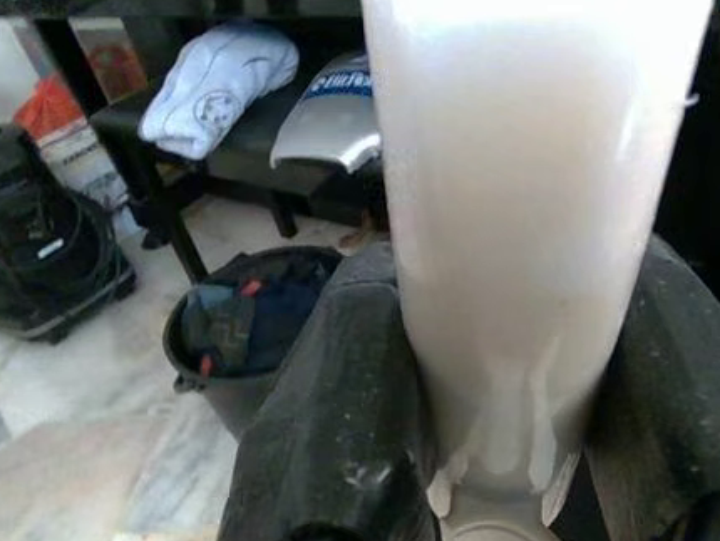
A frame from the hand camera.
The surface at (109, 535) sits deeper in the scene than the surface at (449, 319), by one hundred two centimetres.
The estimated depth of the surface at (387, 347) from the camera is seven centimetres.
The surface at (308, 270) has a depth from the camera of one hundred one centimetres.
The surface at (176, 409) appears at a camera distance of one hundred twenty-six centimetres.
